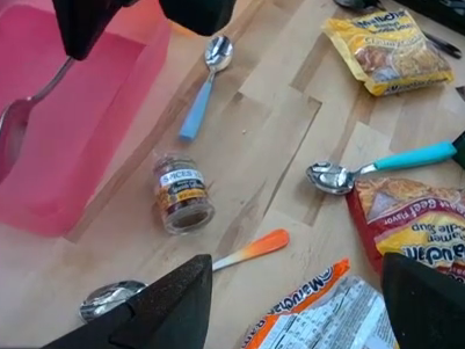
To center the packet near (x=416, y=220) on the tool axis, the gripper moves 0.12 m right and 0.07 m down.
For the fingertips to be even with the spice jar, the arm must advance 0.17 m.
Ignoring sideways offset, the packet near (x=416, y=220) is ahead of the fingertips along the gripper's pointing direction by 0.20 m.
